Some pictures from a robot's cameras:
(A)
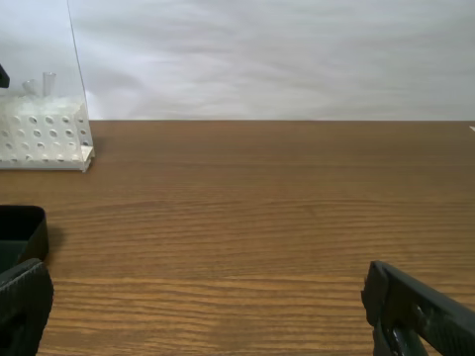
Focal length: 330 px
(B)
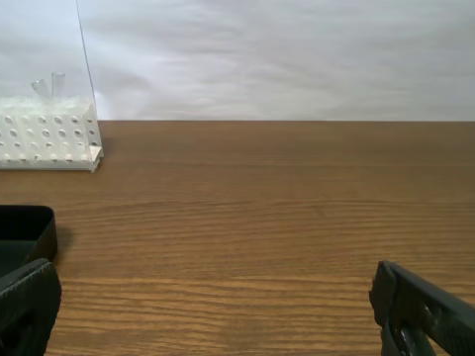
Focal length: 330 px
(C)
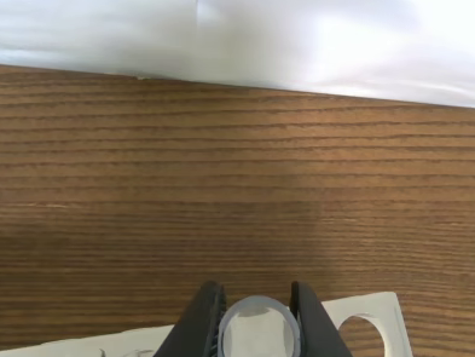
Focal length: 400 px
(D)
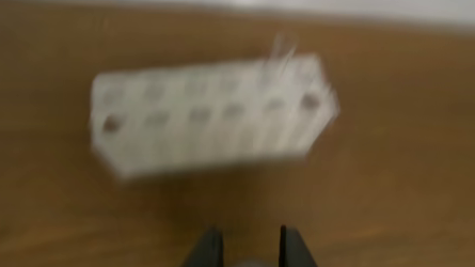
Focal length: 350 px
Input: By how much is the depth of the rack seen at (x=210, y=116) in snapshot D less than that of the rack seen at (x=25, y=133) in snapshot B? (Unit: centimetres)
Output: 14.5 cm
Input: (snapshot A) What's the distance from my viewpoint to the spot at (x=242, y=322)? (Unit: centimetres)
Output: about 27.3 cm
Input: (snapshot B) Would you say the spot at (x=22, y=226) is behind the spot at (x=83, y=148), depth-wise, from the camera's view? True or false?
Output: false
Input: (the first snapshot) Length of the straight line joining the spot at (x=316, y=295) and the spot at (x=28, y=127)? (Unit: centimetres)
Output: about 40.3 cm
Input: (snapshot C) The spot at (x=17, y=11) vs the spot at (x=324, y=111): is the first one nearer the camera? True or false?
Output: true
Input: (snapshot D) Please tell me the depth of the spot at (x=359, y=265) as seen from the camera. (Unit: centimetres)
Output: about 31.0 cm
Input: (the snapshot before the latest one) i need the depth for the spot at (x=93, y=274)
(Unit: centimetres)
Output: about 20.0 cm
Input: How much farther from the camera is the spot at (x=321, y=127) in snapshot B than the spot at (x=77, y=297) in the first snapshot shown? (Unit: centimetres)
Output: 34.5 cm
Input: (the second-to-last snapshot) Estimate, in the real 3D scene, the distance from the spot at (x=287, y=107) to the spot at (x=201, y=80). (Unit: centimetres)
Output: about 5.7 cm
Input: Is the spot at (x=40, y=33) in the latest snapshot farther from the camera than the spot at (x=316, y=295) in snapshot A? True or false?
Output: true
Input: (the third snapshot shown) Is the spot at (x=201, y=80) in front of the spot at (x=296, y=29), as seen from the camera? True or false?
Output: false
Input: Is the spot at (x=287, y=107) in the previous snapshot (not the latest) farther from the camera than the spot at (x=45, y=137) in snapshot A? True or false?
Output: false
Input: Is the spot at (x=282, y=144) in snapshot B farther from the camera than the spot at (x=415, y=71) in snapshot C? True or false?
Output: true
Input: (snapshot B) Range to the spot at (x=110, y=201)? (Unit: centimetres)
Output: about 40.2 cm
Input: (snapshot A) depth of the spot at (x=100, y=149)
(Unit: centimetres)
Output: about 50.8 cm
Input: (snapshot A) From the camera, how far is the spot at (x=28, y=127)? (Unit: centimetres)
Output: about 40.5 cm
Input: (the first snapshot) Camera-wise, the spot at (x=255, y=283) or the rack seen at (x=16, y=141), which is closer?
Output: the spot at (x=255, y=283)
